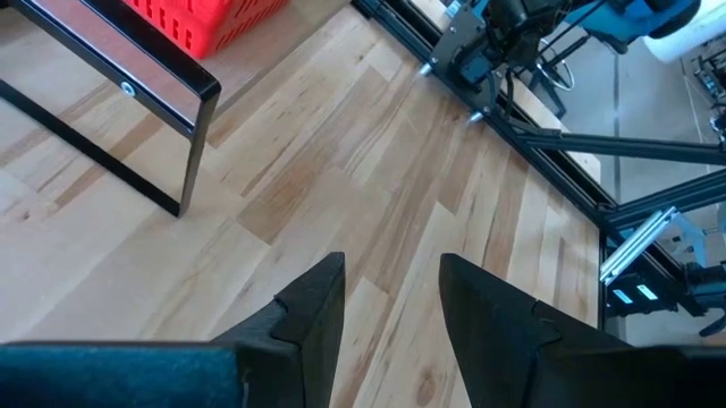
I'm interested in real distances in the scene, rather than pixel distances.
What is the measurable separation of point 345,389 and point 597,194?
0.563m

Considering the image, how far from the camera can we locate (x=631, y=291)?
69.7 centimetres

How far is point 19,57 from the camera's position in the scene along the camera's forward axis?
0.275 metres

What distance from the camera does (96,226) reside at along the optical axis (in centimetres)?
26.0

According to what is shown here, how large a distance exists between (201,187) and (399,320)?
0.220 m

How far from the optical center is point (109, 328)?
242 mm

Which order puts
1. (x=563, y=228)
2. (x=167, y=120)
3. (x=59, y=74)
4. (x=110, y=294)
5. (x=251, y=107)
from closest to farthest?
(x=167, y=120)
(x=110, y=294)
(x=59, y=74)
(x=251, y=107)
(x=563, y=228)

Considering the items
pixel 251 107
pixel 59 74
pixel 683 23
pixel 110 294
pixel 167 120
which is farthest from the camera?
pixel 683 23

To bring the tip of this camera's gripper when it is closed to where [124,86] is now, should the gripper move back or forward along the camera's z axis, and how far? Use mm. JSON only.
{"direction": "forward", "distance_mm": 58}

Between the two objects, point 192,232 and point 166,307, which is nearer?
point 166,307

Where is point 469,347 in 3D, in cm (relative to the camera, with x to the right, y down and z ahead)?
(2.4, 3.2, 8.5)

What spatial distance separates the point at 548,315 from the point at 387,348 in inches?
11.61

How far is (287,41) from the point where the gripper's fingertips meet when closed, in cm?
17.3

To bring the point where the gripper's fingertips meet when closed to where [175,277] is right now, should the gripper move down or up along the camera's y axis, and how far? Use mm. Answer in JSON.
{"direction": "down", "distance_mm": 33}

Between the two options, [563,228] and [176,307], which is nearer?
[176,307]

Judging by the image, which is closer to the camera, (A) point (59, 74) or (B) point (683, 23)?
(A) point (59, 74)

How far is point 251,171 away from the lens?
338 mm

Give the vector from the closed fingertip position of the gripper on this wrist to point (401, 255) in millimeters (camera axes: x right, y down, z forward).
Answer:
(27, 32, 281)

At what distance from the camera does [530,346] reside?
6.1 centimetres

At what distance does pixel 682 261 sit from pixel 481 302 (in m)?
0.884

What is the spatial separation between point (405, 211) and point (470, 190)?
123mm

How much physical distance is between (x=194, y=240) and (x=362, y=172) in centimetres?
18.8

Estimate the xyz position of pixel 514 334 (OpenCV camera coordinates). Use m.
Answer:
(0.027, 0.023, 0.065)

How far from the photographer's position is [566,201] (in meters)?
0.614

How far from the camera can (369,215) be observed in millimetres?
388

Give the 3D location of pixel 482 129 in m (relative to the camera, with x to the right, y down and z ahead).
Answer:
(0.180, -0.119, 0.562)

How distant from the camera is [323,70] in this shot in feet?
1.431
